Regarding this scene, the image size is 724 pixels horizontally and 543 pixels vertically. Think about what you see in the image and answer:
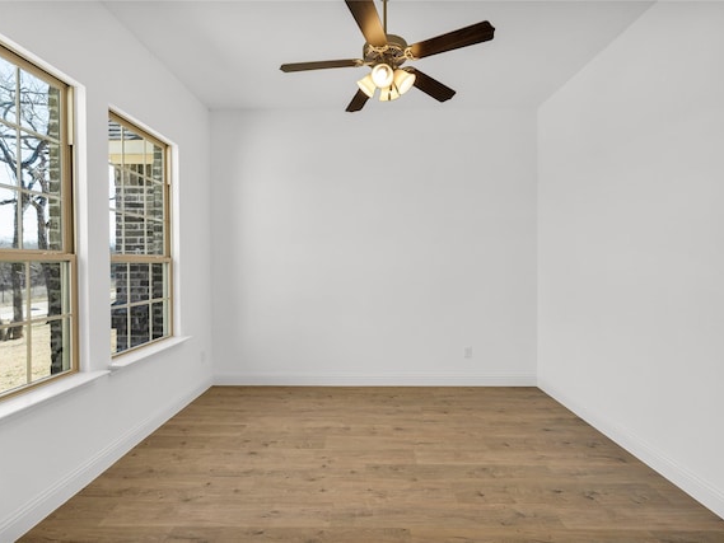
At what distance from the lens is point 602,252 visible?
3.37 metres

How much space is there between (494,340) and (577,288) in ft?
3.62

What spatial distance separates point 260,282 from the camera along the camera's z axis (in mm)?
4631

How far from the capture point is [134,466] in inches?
110

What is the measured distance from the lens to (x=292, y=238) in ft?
15.2

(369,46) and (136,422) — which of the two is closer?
(369,46)

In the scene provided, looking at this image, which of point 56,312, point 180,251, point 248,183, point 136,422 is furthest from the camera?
point 248,183

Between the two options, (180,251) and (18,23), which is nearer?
(18,23)

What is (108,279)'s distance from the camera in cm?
284

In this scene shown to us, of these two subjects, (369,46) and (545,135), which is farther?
(545,135)

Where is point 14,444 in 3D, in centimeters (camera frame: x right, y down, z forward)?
(-160, 79, 203)

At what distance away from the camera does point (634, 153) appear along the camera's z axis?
117 inches

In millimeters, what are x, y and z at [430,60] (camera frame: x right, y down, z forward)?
(540, -1660, 3464)

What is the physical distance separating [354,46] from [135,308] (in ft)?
8.42

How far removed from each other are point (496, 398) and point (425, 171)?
2.37m

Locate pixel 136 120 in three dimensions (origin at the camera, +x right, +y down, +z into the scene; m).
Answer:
(-1.63, -1.10, 3.19)

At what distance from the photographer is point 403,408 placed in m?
3.88

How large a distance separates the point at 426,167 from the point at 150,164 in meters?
2.60

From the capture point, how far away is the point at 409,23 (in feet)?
9.52

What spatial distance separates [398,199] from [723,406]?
10.2 ft

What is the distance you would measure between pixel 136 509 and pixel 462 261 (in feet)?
11.4

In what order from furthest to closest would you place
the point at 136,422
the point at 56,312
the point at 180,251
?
the point at 180,251 > the point at 136,422 > the point at 56,312

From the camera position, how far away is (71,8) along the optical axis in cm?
246
